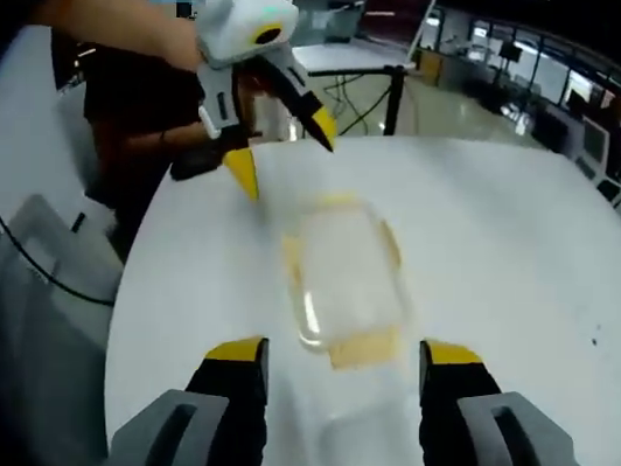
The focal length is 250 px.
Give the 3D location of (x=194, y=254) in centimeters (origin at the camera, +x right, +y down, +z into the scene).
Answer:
(-13.8, 2.4, 27.0)

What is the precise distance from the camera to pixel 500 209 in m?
0.308

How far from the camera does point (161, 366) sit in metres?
0.179

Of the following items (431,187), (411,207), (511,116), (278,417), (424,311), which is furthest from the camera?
(511,116)

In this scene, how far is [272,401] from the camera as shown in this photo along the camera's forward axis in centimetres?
16.4

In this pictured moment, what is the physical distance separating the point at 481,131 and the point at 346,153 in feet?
10.119

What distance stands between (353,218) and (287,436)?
24.4 cm

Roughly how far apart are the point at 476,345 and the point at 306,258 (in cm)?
19.7

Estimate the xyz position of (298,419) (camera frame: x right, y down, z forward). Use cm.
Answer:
(-1.4, 14.5, 15.3)

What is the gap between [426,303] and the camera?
0.710ft

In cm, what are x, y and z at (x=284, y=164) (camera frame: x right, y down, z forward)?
(-4.4, -11.1, 39.0)

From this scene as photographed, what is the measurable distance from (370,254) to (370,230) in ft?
0.114

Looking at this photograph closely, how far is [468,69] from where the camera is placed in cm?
309.6

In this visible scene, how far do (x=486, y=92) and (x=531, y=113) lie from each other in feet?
3.129

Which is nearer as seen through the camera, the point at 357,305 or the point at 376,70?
the point at 357,305

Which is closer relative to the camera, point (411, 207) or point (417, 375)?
point (417, 375)

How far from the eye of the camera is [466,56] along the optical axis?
10.320 feet

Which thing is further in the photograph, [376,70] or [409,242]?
[376,70]

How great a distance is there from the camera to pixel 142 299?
0.745ft

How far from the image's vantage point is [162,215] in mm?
320

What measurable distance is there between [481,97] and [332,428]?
5039mm

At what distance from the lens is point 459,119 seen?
256.2cm

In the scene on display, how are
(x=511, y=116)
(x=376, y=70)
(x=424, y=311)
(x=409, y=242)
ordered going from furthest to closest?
(x=511, y=116), (x=376, y=70), (x=409, y=242), (x=424, y=311)
